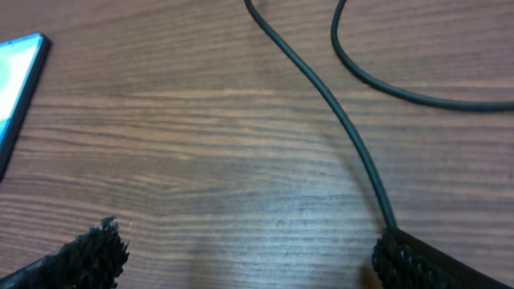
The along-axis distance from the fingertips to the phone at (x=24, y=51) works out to 18.6 centimeters.
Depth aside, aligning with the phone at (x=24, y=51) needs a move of 22.0 centimeters to the left and 4.8 centimeters up.
